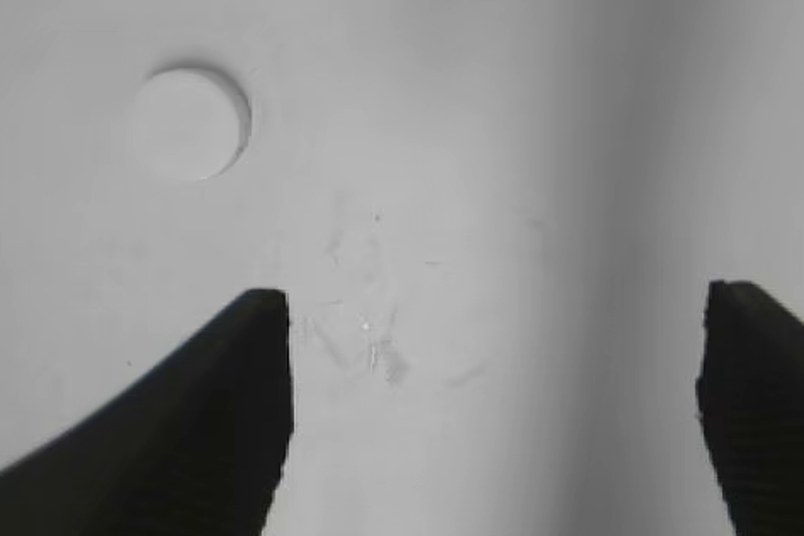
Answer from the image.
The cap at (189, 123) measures 4.2 centimeters across.
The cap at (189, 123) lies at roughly 29.7 centimeters from the camera.
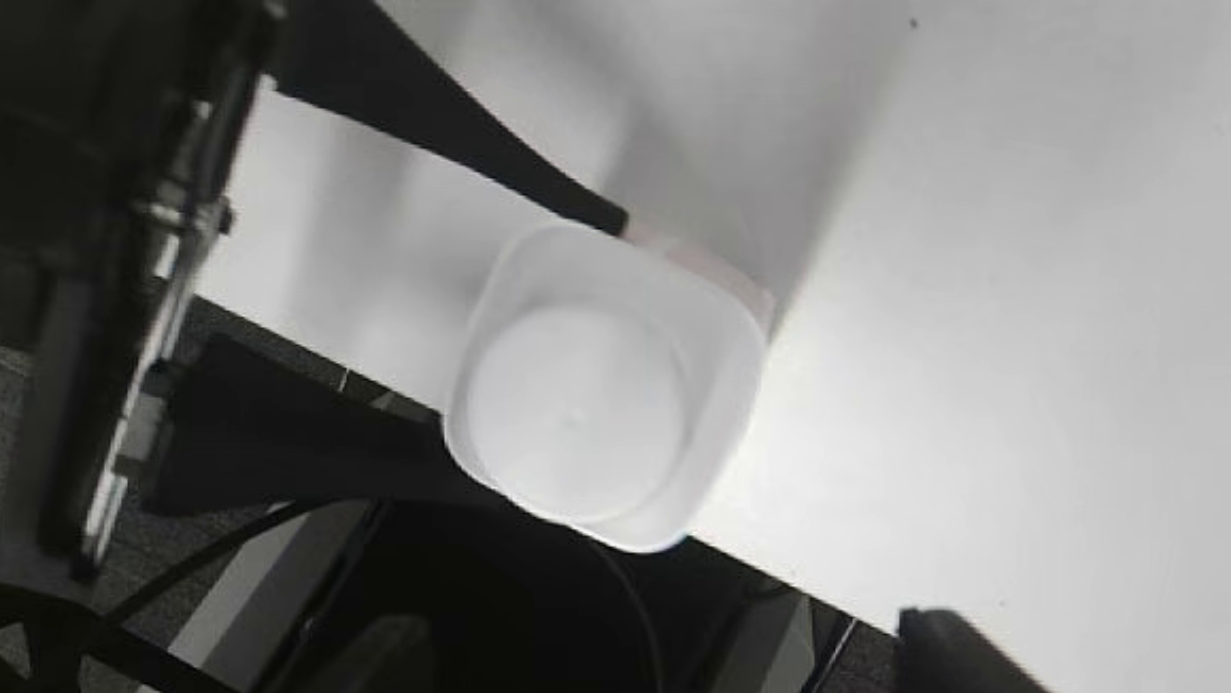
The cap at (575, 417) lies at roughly 18.5 centimeters from the camera.
